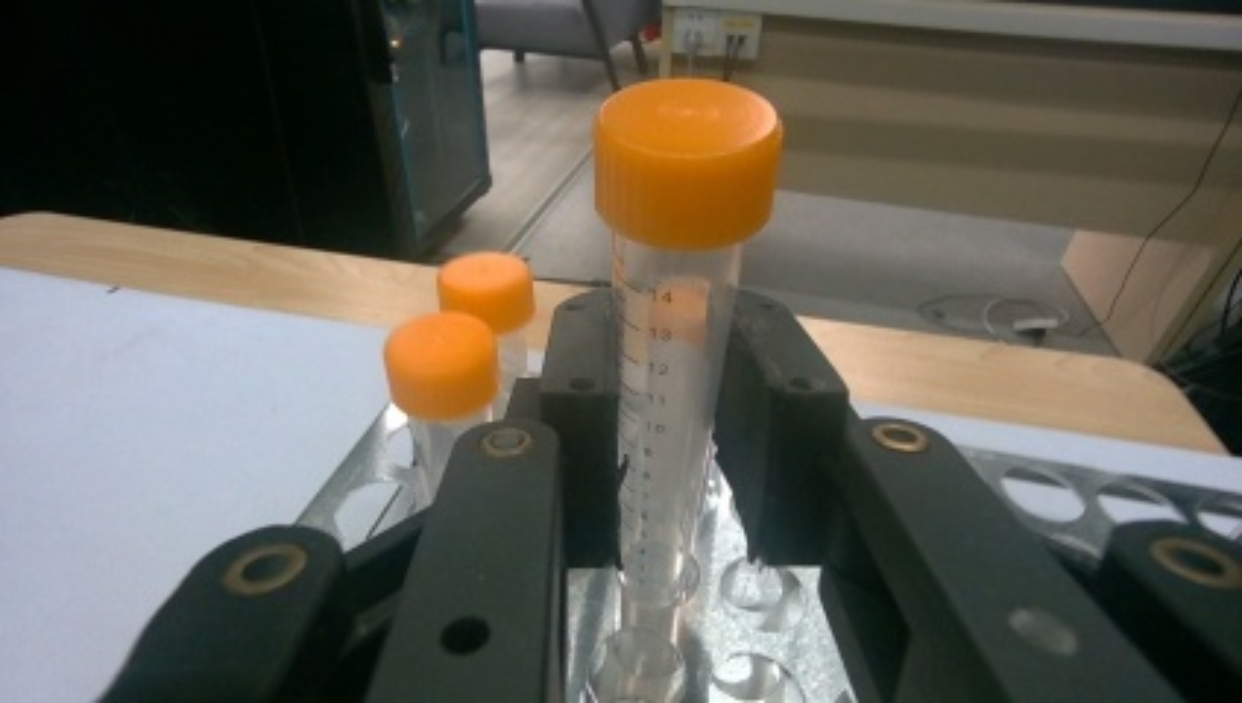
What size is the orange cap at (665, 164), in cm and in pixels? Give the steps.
Real size ≈ 1.8 cm
Opposite edges: (596, 164), (777, 164)
Size in the image = 777 - 596 = 181 px
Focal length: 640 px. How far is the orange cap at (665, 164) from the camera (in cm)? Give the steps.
Distance from the camera = focal length × real size / size in the image = 640 × 1.8 / 181 = 6.4 cm
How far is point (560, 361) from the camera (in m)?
0.080
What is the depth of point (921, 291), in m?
1.767
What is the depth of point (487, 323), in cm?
13.8
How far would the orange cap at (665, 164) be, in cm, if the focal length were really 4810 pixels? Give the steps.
Distance from the camera = focal length × real size / size in the image = 4810 × 1.8 / 181 = 47.8 cm
